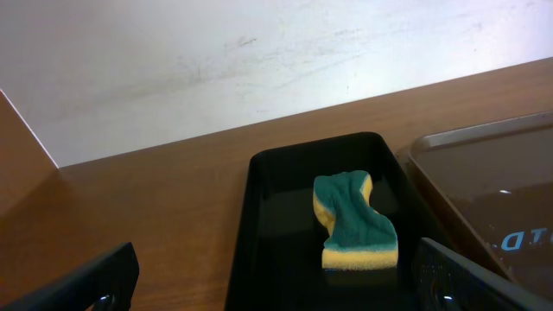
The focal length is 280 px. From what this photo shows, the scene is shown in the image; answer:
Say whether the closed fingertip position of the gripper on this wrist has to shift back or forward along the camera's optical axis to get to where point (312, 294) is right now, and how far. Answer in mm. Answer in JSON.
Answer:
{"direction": "forward", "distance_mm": 164}

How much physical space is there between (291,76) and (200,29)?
0.647ft

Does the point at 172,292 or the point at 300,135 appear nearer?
the point at 172,292

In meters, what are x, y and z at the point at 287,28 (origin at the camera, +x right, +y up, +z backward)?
(0.018, 0.243, -0.531)

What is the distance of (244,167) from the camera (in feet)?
1.581

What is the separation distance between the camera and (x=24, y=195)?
0.581 metres

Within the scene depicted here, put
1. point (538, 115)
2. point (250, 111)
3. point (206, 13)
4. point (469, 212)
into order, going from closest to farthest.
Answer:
point (469, 212), point (538, 115), point (206, 13), point (250, 111)

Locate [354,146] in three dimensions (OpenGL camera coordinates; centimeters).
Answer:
(10.9, 1.4, -39.7)

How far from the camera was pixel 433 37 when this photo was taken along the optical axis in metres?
0.549

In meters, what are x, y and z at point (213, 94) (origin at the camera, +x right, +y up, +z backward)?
(-0.134, 0.130, -0.591)

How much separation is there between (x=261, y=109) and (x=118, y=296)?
54.7cm

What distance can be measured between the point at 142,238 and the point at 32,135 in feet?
1.534

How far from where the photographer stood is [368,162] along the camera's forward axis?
397 mm

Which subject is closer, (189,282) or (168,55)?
(189,282)

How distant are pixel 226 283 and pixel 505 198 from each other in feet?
1.023

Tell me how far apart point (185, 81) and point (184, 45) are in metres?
0.071

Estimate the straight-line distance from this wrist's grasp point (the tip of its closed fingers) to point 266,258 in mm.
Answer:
225

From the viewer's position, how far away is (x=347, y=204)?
304 mm

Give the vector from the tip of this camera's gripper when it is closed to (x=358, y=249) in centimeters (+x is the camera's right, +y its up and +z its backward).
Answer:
(7.4, -5.0, -15.8)

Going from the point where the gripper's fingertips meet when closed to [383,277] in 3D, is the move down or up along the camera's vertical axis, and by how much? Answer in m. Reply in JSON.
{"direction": "down", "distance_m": 0.078}

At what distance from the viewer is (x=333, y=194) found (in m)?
0.321

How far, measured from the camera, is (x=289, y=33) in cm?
53.5

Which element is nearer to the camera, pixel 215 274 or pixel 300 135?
pixel 215 274

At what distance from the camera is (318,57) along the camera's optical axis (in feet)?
1.839

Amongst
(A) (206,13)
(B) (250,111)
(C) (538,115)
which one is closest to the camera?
(C) (538,115)

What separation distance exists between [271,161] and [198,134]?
291 mm

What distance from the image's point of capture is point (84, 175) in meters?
0.601
